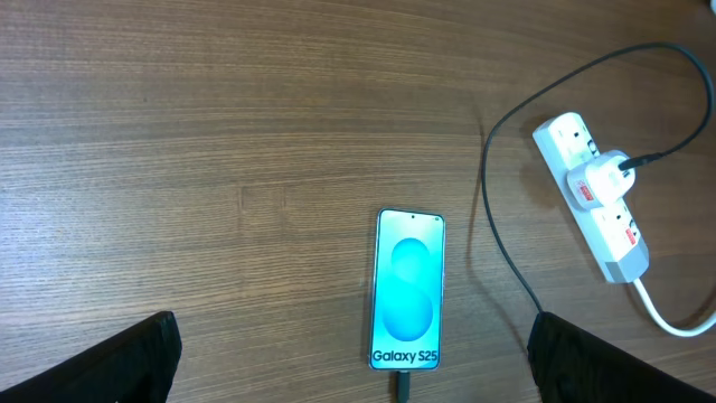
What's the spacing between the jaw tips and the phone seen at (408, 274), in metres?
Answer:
0.255 m
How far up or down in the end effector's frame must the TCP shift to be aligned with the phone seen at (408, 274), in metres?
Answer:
0.140 m down
